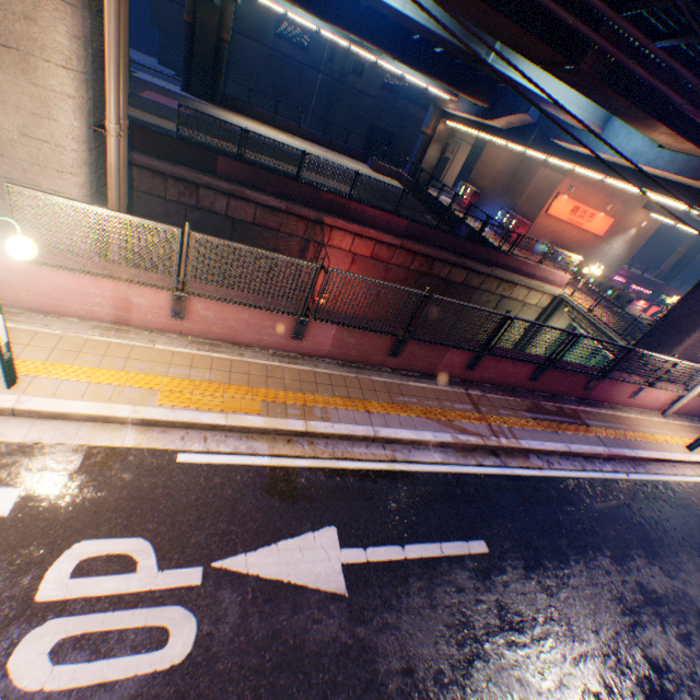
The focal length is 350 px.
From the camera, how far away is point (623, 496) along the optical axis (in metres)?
8.52

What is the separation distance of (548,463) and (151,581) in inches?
328

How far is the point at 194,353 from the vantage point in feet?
22.0

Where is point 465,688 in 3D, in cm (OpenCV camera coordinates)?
(141, 415, 429)

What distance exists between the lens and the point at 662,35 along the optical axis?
9945 millimetres

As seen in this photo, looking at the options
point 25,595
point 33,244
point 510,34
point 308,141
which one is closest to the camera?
point 25,595

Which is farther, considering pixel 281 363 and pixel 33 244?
pixel 281 363

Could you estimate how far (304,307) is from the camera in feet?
22.7

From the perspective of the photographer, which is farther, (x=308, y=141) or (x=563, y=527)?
(x=308, y=141)

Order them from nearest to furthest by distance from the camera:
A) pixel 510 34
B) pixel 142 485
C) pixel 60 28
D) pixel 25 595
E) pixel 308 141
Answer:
1. pixel 25 595
2. pixel 142 485
3. pixel 60 28
4. pixel 510 34
5. pixel 308 141

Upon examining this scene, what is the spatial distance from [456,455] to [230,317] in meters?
5.49

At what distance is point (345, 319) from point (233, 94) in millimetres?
43394

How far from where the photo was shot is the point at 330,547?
5023 mm

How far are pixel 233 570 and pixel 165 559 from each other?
812mm

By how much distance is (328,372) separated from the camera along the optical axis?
7754 millimetres

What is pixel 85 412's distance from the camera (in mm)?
5031

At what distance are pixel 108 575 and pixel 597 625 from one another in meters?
7.11

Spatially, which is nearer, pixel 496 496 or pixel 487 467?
pixel 496 496

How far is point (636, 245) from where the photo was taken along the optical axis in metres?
31.8

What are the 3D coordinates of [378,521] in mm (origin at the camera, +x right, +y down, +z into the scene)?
(465, 2749, 5621)

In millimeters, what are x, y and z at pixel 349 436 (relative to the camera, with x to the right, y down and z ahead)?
(-10, 1646, 6625)

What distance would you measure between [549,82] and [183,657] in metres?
21.6

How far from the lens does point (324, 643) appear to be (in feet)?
13.5
